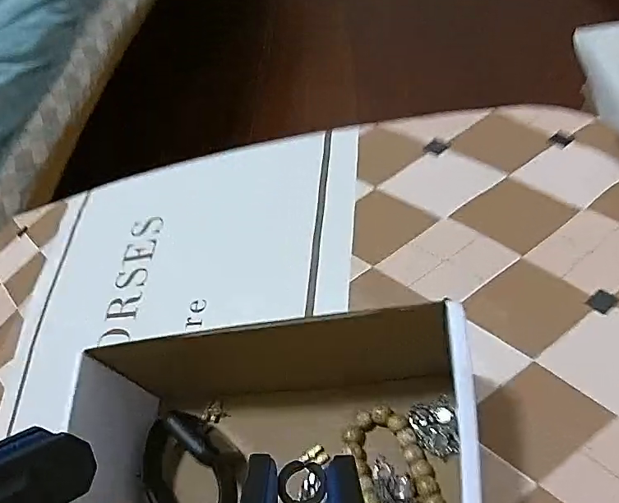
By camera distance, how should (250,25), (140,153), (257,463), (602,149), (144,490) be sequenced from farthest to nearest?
(250,25), (140,153), (602,149), (144,490), (257,463)

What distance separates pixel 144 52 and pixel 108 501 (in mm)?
1779

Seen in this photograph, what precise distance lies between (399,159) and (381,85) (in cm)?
86.9

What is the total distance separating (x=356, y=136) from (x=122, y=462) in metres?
0.261

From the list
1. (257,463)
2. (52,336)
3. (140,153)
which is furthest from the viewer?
(140,153)

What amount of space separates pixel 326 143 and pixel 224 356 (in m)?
0.193

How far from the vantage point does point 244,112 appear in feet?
4.041

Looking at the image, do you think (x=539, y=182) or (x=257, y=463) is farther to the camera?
(x=539, y=182)

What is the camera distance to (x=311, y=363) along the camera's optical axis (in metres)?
0.228

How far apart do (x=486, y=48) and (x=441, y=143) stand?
0.952m

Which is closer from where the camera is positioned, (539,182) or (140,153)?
(539,182)

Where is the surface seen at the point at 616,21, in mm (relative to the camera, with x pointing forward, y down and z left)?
(1056, -643, -792)

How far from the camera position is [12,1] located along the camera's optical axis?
2.220 ft

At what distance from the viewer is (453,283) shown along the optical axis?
0.872ft

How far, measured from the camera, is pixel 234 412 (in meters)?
0.260

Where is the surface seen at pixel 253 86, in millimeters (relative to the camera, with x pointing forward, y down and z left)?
(1289, -440, 143)

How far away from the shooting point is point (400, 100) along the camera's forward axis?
107.9 centimetres

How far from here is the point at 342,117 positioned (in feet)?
3.628

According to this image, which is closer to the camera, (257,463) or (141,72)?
(257,463)

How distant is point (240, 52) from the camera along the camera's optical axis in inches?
56.23

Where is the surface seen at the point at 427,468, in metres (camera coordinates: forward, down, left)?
(0.207, 0.095, -0.053)

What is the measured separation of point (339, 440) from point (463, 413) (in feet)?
0.307

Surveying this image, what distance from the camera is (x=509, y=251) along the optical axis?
0.871ft
